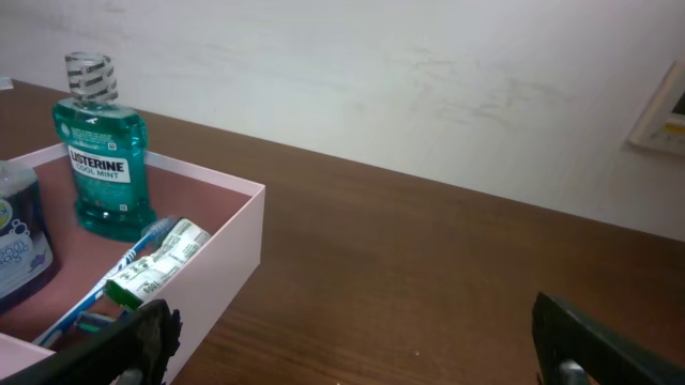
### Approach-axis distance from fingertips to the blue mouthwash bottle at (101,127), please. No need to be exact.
211 mm

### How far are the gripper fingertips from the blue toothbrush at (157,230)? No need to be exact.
295 mm

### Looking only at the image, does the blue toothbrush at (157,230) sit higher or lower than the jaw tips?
higher

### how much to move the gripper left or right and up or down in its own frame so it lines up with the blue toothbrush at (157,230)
176 mm to the left, 101 mm down

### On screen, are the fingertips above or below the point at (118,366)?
above

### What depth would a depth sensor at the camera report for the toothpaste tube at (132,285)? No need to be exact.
258 mm

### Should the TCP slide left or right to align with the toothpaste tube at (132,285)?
left

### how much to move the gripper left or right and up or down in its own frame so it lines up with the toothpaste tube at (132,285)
156 mm to the left, 100 mm down

